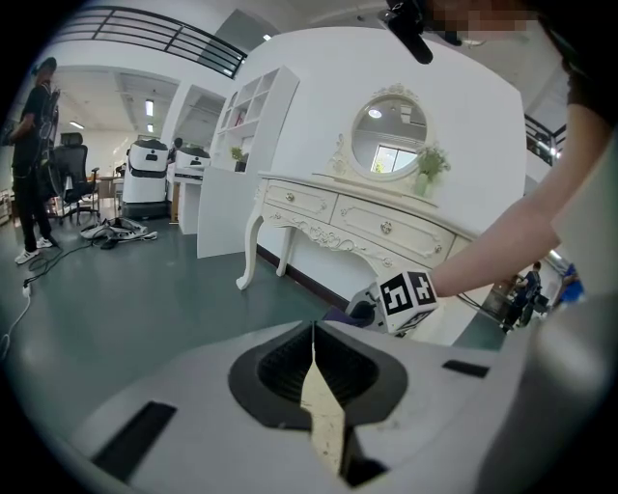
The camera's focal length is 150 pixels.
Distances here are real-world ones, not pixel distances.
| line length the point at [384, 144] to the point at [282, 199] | 71.4 centimetres. |
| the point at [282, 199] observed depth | 63.6 centimetres. |
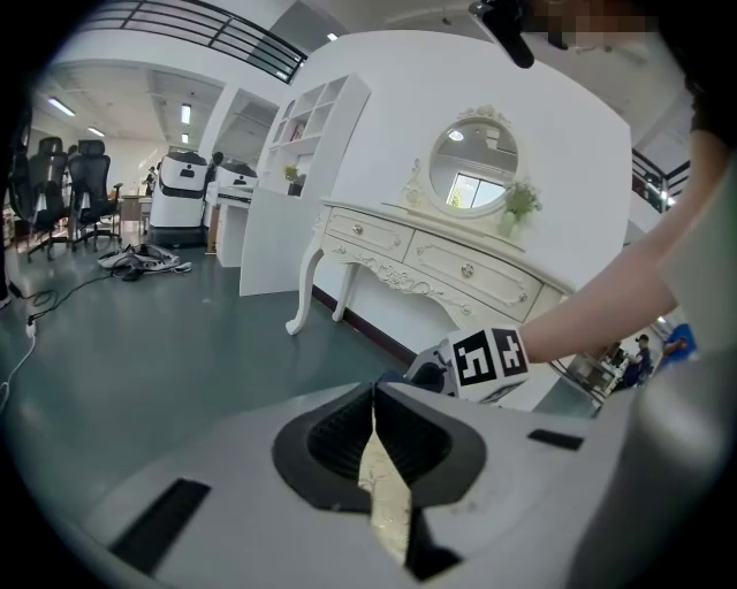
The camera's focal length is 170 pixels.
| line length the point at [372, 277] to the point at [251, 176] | 209.7 centimetres. |
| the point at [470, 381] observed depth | 15.9 centimetres. |
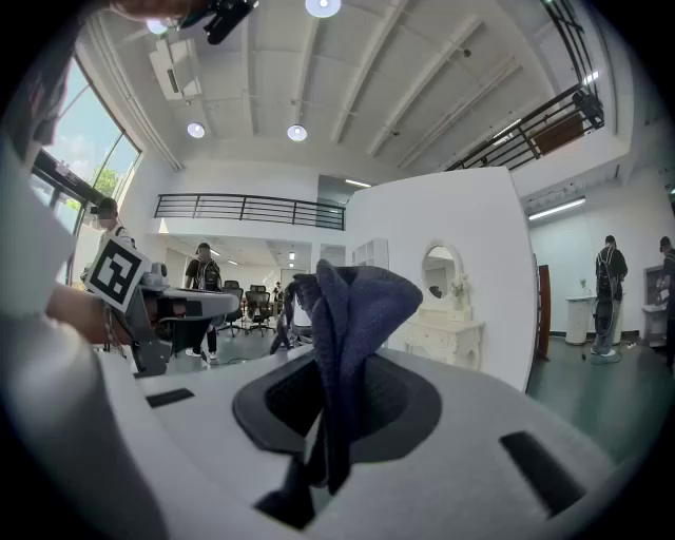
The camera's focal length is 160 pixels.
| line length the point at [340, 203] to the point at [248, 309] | 449.0 centimetres. |
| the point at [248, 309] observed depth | 297.9 centimetres. |
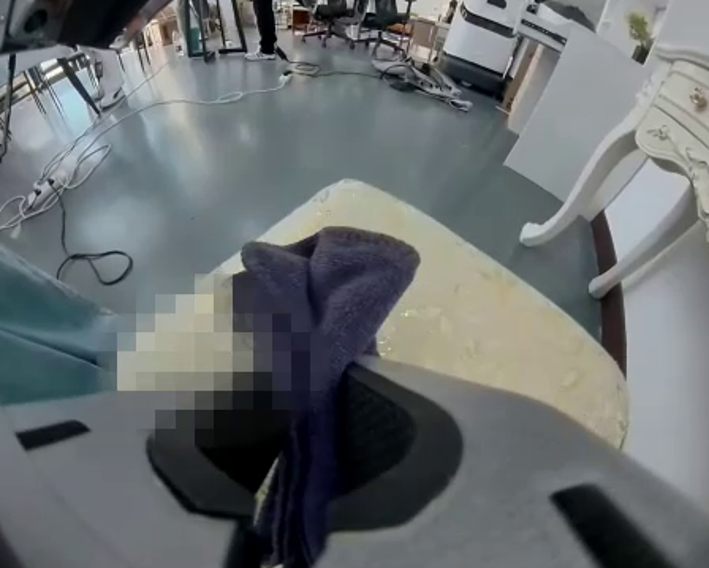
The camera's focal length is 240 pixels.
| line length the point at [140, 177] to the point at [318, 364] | 106.7 centimetres. |
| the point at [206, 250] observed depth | 58.0 centimetres. |
